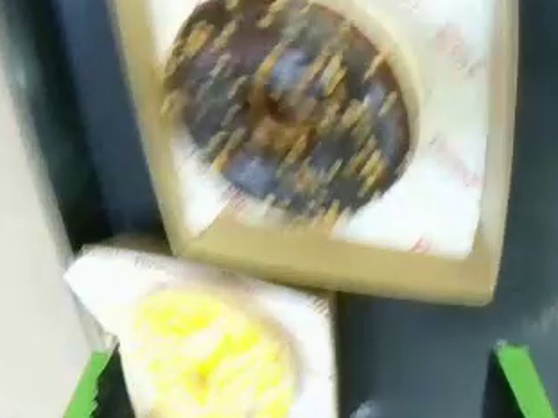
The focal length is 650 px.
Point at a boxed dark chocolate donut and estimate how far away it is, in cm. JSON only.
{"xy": [314, 22], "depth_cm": 19.9}
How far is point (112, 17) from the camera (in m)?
0.267
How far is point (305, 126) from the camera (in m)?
0.218
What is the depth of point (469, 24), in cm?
20.6
